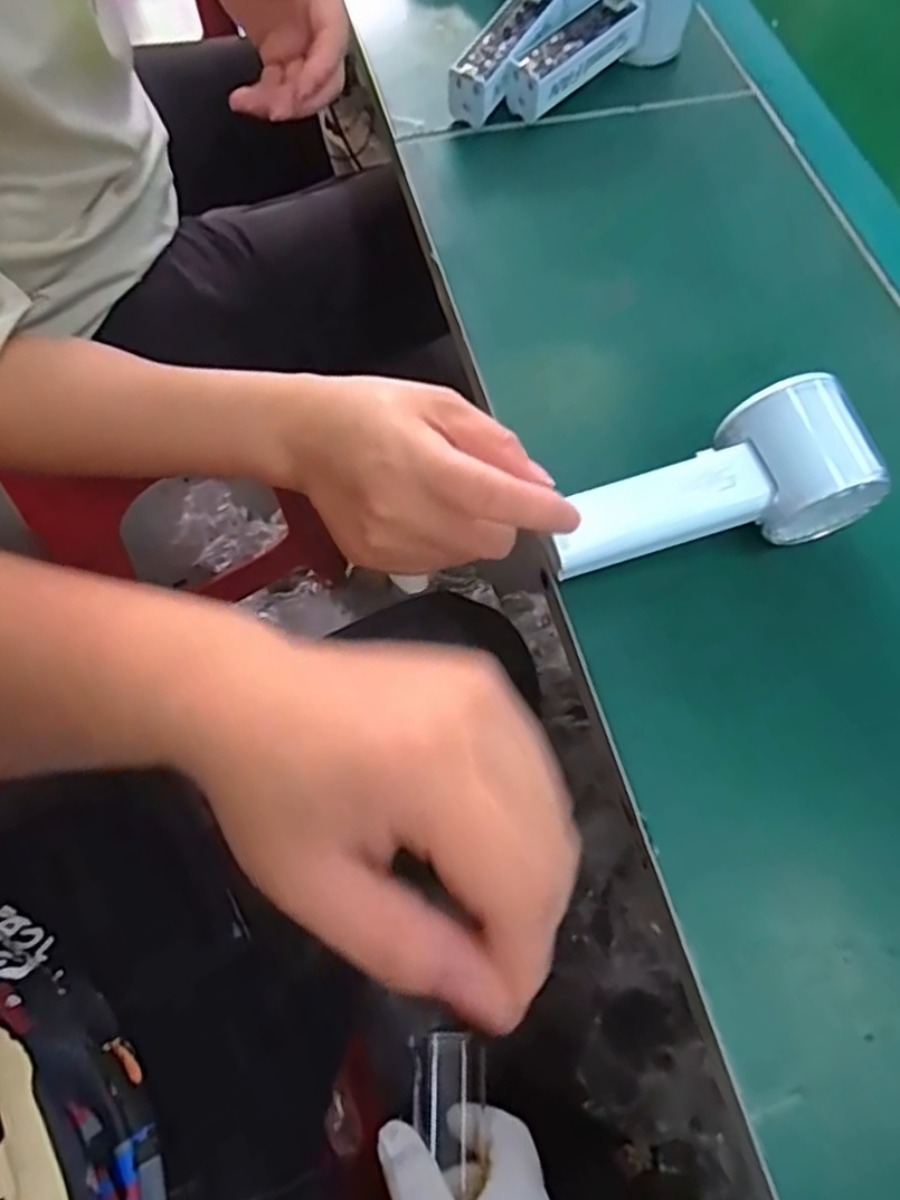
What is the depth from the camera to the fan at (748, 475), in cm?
34.2
